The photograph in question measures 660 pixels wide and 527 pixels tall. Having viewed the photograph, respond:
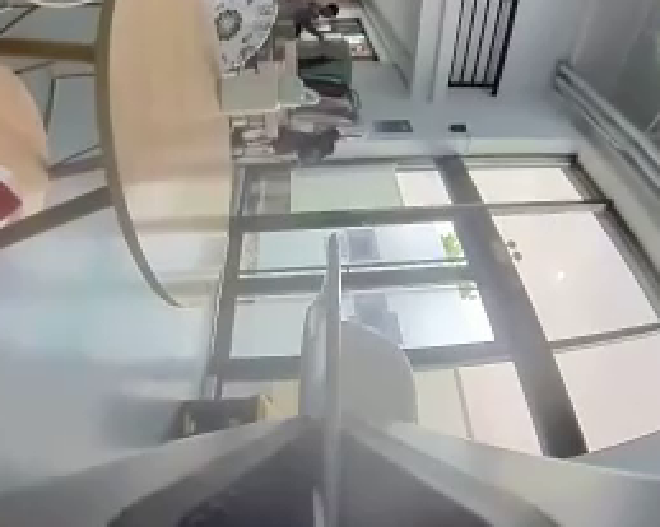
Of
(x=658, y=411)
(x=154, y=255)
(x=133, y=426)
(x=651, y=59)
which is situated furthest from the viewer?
(x=651, y=59)

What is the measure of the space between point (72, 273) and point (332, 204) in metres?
2.88

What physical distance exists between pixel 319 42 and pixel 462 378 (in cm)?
415.0

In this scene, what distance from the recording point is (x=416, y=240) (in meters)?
3.62

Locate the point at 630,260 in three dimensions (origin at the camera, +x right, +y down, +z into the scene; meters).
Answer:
(3.168, 0.023, 3.471)

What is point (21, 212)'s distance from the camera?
613 millimetres

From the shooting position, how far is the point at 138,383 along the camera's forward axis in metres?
1.74

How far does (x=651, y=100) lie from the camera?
12.413 ft

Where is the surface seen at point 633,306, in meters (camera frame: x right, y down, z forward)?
(2.892, 0.460, 3.139)

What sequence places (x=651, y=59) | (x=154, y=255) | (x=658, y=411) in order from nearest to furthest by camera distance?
(x=154, y=255)
(x=658, y=411)
(x=651, y=59)

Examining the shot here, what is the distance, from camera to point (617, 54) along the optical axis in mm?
4143

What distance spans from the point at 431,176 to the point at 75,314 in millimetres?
3741

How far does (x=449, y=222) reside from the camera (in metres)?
3.74

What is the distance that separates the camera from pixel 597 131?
411.4cm

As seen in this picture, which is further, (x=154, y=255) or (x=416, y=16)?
(x=416, y=16)

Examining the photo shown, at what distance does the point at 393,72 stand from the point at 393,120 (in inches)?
50.90

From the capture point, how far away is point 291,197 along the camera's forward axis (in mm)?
3977

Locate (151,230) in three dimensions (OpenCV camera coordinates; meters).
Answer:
(-0.200, -0.035, 0.406)

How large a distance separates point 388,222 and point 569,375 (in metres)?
2.12

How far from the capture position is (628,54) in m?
4.03

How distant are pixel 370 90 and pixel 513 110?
1.91 m

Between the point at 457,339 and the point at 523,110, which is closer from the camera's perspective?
the point at 457,339
